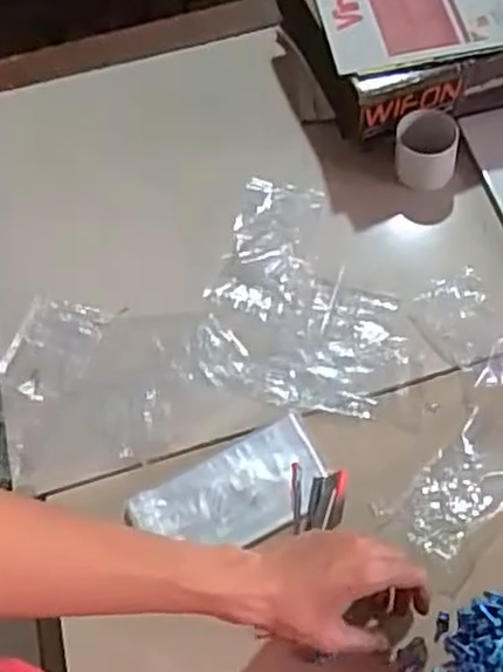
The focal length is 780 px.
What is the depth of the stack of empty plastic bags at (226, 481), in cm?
63.9
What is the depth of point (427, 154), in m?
0.739
